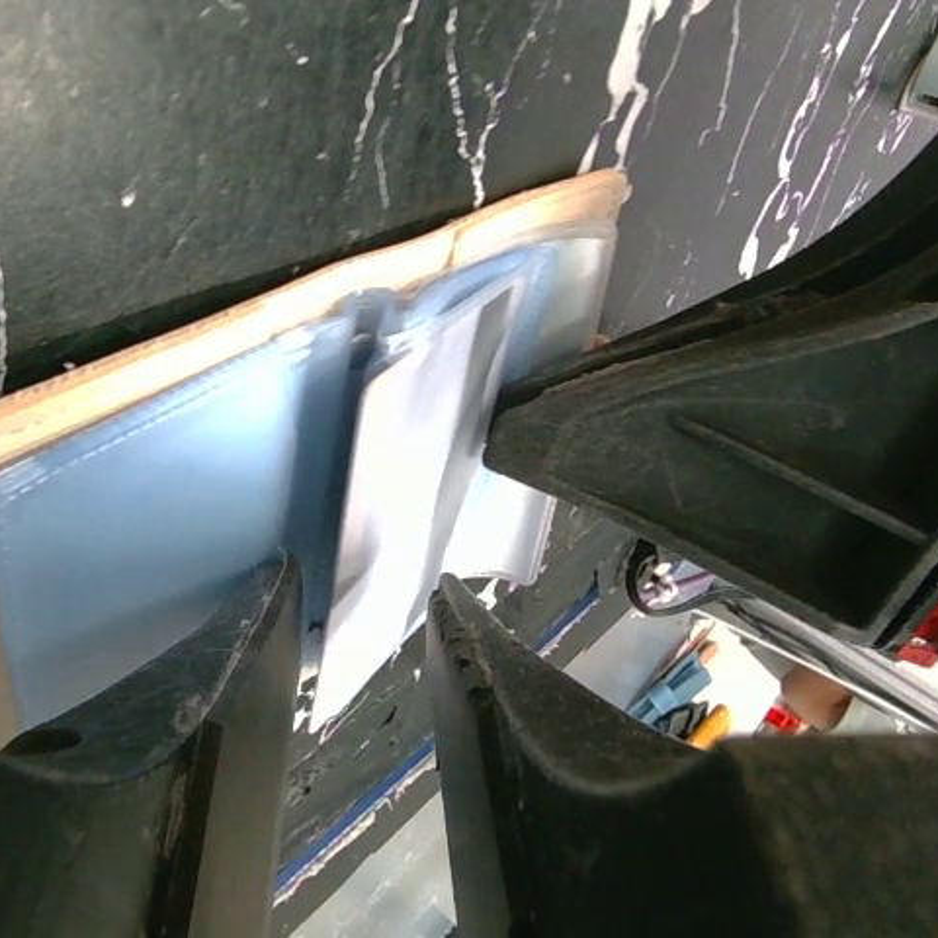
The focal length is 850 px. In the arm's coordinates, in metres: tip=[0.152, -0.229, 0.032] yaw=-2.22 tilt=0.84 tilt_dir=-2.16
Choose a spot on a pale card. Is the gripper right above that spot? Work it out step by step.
Pale card: pixel (419, 421)
Where the gripper would land: (348, 570)
Offset right in the picture ≈ 0.020 m
Offset up in the picture ≈ 0.022 m
Picture right, in the arm's axes = (cos(yaw), sin(yaw)) = (cos(-2.22), sin(-2.22)) = (-0.605, -0.797)
Picture up, in the arm's axes = (-sin(yaw), cos(yaw)) = (0.797, -0.605)
Move = offset right × picture right + offset up × picture up = 0.020 × (-0.605, -0.797) + 0.022 × (0.797, -0.605) = (0.005, -0.029) m
Target = tip + move = (0.152, -0.229) + (0.005, -0.029) = (0.157, -0.258) m
Length of the move = √(0.005² + (-0.029)²) = 0.029 m
Lined up (within 0.02 m)? 0.029 ≥ 0.02, so no
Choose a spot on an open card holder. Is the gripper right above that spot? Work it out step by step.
Open card holder: pixel (116, 528)
Where the gripper would land: (348, 570)
Offset right in the picture ≈ -0.034 m
Offset up in the picture ≈ 0.035 m
Picture right, in the arm's axes = (cos(yaw), sin(yaw)) = (cos(-2.22), sin(-2.22)) = (-0.605, -0.797)
Picture up, in the arm's axes = (-sin(yaw), cos(yaw)) = (0.797, -0.605)
Move = offset right × picture right + offset up × picture up = -0.034 × (-0.605, -0.797) + 0.035 × (0.797, -0.605) = (0.048, 0.006) m
Target = tip + move = (0.152, -0.229) + (0.048, 0.006) = (0.200, -0.223) m
Length of the move = √(0.048² + 0.006²) = 0.048 m
Lined up (within 0.02 m)? 0.048 ≥ 0.02, so no
